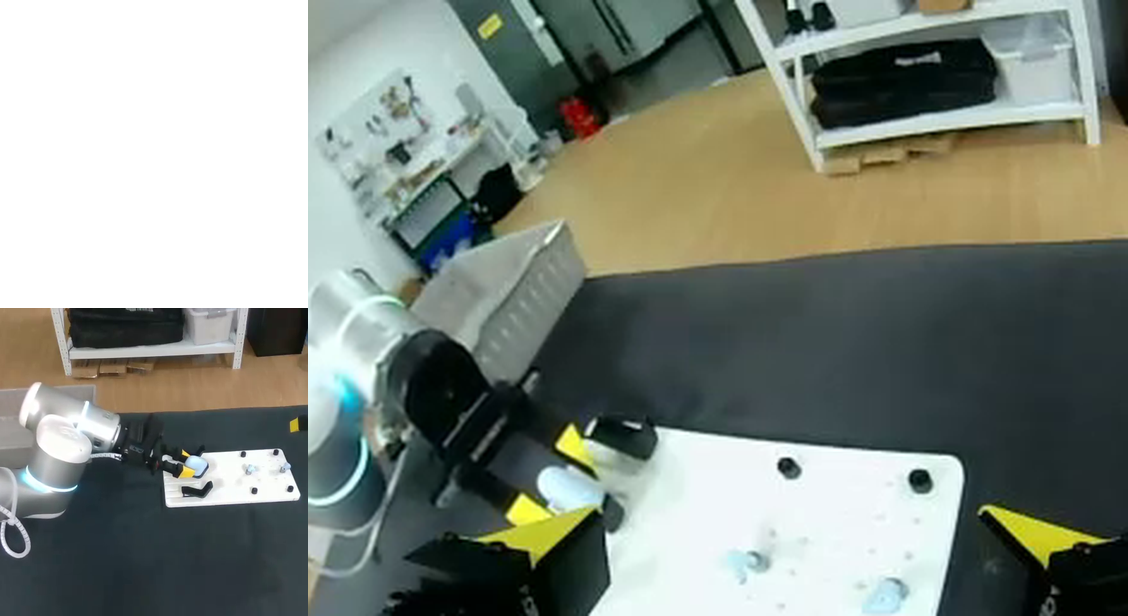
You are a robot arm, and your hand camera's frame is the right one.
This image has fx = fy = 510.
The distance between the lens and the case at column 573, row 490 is 31.0 cm.
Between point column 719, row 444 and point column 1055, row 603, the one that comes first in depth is point column 1055, row 603.
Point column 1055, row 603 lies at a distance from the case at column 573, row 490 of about 30.3 cm.
